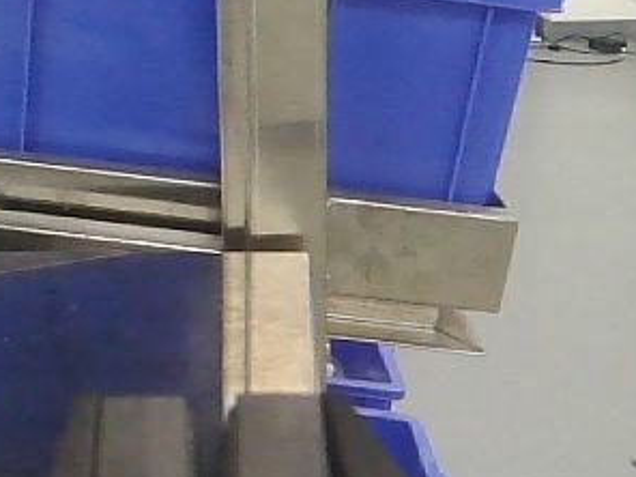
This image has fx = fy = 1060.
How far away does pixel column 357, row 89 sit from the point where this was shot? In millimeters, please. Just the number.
685
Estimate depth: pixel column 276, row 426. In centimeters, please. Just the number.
10.8
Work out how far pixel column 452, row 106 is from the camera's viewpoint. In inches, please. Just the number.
27.4
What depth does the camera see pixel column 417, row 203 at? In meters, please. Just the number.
0.704
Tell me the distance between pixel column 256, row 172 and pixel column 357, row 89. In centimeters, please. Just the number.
9.7
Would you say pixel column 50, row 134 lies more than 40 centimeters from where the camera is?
yes
